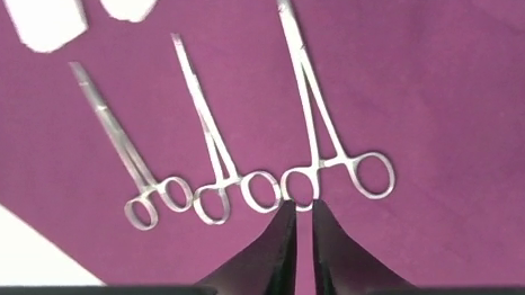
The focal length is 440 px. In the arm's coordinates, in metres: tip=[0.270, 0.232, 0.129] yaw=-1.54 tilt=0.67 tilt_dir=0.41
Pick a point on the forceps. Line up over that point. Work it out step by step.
Forceps: at (310, 108)
Going straight down, the gripper lands at: (360, 138)
Gap right in the picture ~ -0.030 m
Gap up in the picture ~ 0.016 m
Picture right, in the arm's axes = (cos(yaw), sin(yaw)) = (cos(-1.54), sin(-1.54)) = (0.031, -1.000)
Picture up, in the arm's axes = (-sin(yaw), cos(yaw)) = (1.000, 0.031)
Move = gap right * picture right + gap up * picture up = -0.030 * (0.031, -1.000) + 0.016 * (1.000, 0.031) = (0.015, 0.030) m
Target = tip + move = (0.270, 0.232) + (0.015, 0.030) = (0.285, 0.262) m
Distance to move = sqrt(0.015**2 + 0.030**2) = 0.034 m
Lined up before moving (within 0.02 m)? 0.034 >= 0.02, so no
